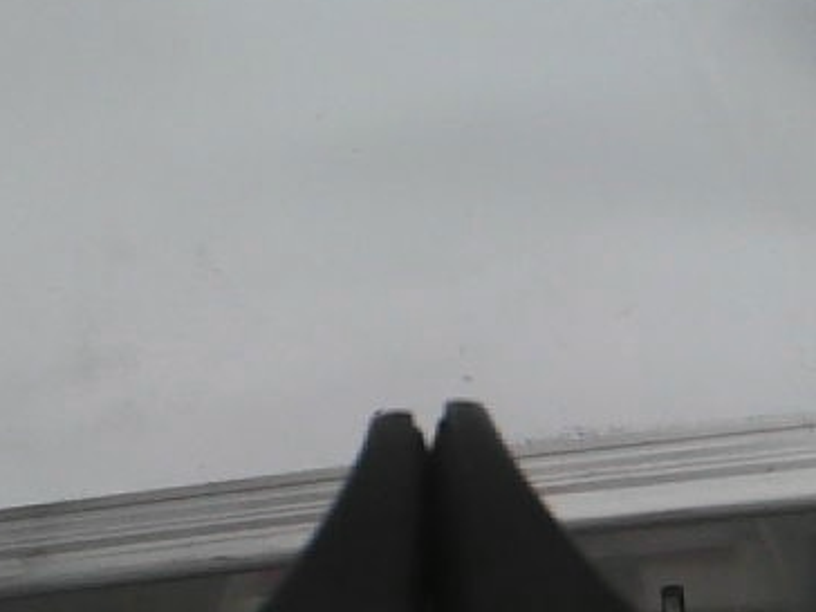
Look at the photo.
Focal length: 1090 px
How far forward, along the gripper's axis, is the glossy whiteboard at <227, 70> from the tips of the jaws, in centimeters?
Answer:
Roughly 17.0 cm
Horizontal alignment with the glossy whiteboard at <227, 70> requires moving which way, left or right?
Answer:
Left
